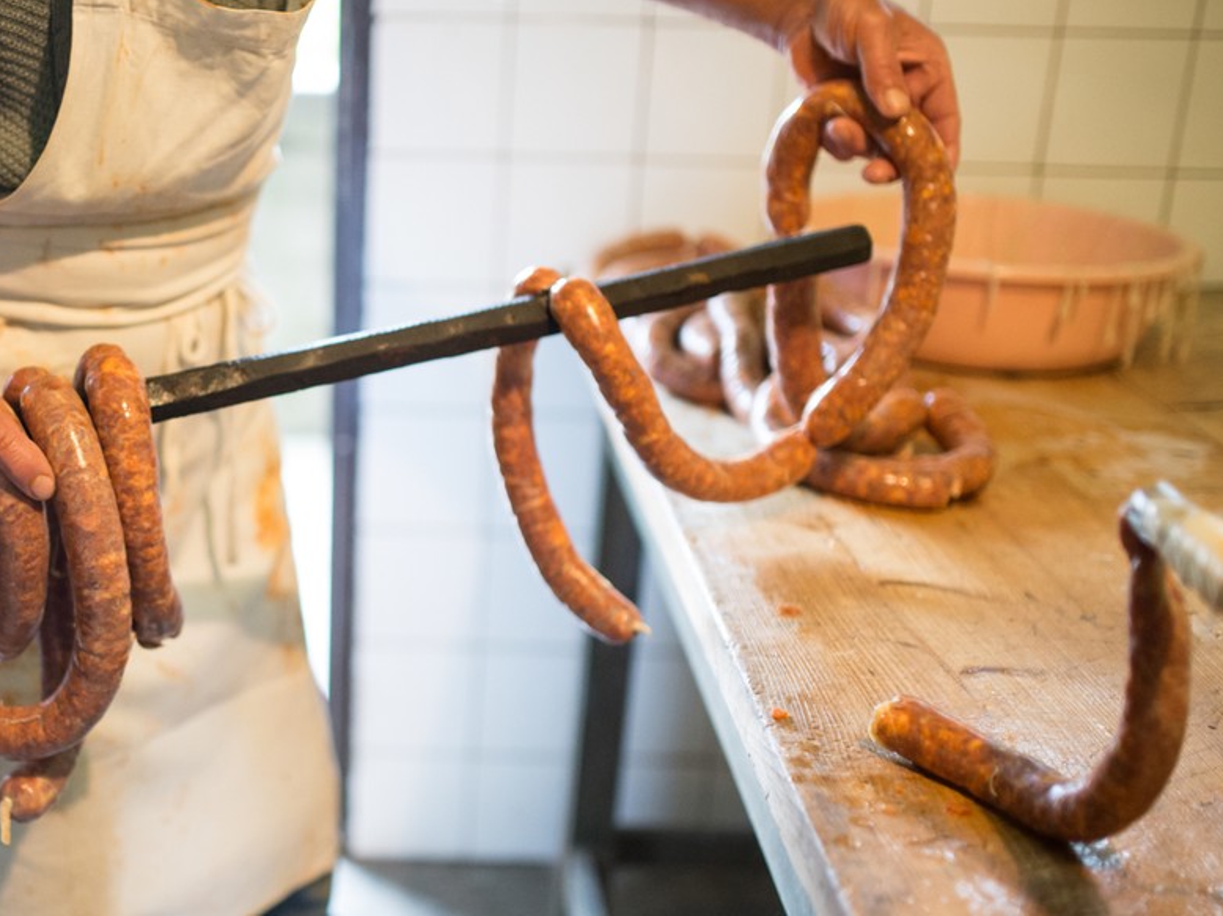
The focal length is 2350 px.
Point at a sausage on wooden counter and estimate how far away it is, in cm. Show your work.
Location: (1115, 767)
Opposite edges: (964, 791), (1187, 659)
Size in pixels = sqrt((1187 - 964)**2 + (791 - 659)**2) = 259 px
Physical size ~ 12.8 cm
Depth = focal length * physical size / size in pixels = 2350 * 12.8 / 259 = 116.1 cm
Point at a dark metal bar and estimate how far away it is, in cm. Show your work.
Location: (495, 322)
Opposite edges: (150, 401), (868, 244)
Size in pixels = sqrt((868 - 150)**2 + (401 - 244)**2) = 735 px
Physical size ~ 43.7 cm
Depth = focal length * physical size / size in pixels = 2350 * 43.7 / 735 = 139.7 cm
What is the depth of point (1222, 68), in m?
2.06
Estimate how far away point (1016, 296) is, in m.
1.83
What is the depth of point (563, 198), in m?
2.13
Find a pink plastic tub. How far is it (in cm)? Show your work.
Location: (1030, 282)
Opposite edges: (811, 225), (1193, 300)
Size in pixels = sqrt((1193 - 811)**2 + (300 - 225)**2) = 389 px
Physical size ~ 30.8 cm
Depth = focal length * physical size / size in pixels = 2350 * 30.8 / 389 = 186.1 cm
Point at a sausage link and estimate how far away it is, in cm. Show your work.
Location: (87, 596)
Opposite edges: (35, 758), (68, 385)
Size in pixels = sqrt((68 - 35)**2 + (758 - 385)**2) = 374 px
Physical size ~ 20.7 cm
Depth = focal length * physical size / size in pixels = 2350 * 20.7 / 374 = 130.1 cm
